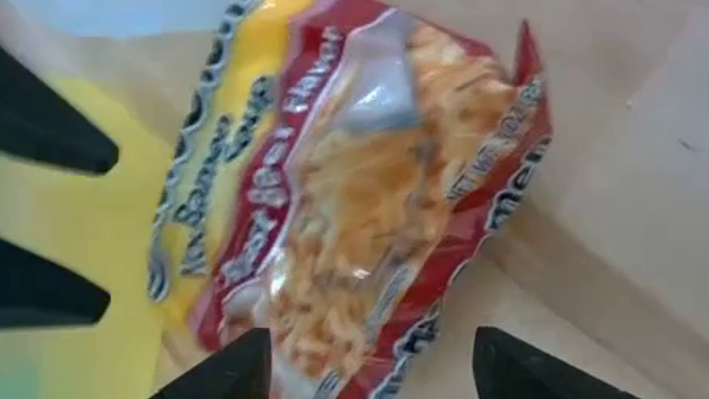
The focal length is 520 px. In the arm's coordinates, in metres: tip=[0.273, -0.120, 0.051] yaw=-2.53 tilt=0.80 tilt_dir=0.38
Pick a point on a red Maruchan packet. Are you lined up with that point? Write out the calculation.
Red Maruchan packet: pixel (371, 208)
Spot straight below the gripper: (445, 335)
Offset right in the picture ≈ -0.015 m
Offset up in the picture ≈ 0.030 m
Picture right, in the arm's axes = (cos(yaw), sin(yaw)) = (cos(-2.53), sin(-2.53)) = (-0.819, -0.574)
Picture up, in the arm's axes = (-sin(yaw), cos(yaw)) = (0.574, -0.819)
Move = offset right · picture right + offset up · picture up = -0.015 · (-0.819, -0.574) + 0.030 · (0.574, -0.819) = (0.030, -0.016) m
New position = tip + move = (0.273, -0.120) + (0.030, -0.016) = (0.303, -0.136) m
Length of the move = √(0.030² + (-0.016)²) = 0.034 m
Lined up (within 0.02 m)? 0.034 ≥ 0.02, so no
